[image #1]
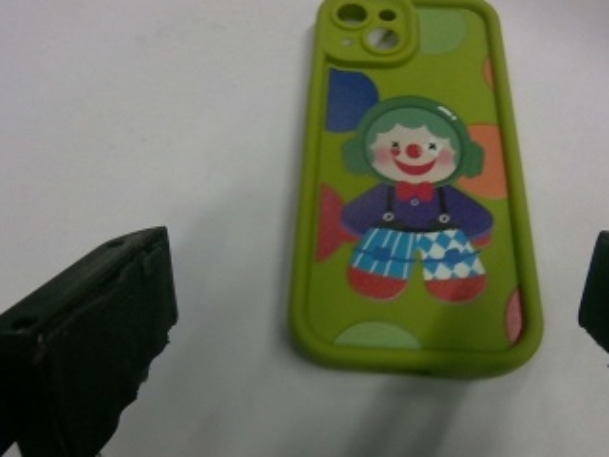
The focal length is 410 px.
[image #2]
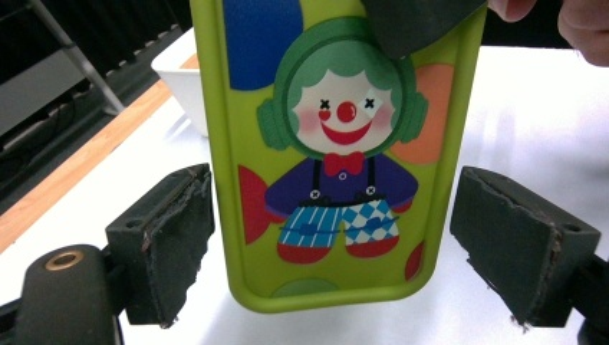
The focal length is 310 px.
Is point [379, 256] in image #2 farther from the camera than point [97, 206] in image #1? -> No.
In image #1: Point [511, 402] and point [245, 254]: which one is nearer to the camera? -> Point [511, 402].
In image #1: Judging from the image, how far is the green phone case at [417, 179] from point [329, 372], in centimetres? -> Around 6.9cm.
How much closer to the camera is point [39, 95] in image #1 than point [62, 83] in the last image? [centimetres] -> 130.0cm.
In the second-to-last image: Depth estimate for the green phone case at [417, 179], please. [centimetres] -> Around 13.8cm.
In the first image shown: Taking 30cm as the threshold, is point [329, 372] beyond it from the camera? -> No.
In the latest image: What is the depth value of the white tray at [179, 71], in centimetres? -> Around 27.6cm.
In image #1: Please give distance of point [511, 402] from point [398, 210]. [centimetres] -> Around 6.8cm.
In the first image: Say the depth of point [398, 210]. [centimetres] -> Around 13.4cm.
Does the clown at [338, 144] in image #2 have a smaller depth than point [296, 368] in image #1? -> Yes.
